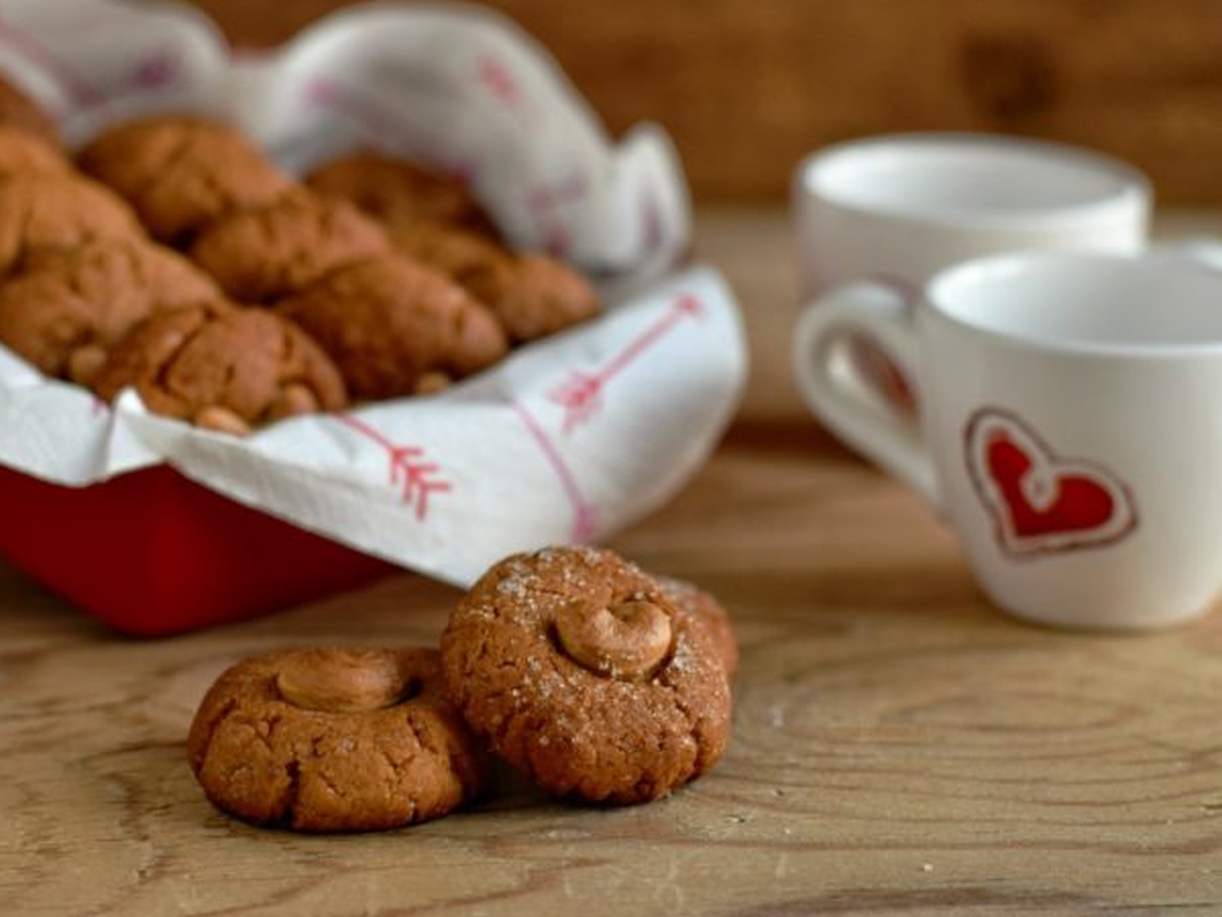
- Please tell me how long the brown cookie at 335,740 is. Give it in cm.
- I'd say 4.5 cm.
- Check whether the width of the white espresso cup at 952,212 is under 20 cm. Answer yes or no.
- Yes.
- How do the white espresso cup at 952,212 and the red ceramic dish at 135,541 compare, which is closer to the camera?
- The red ceramic dish, by the look of it.
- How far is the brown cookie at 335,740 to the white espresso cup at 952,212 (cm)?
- Straight line: 24.9 cm.
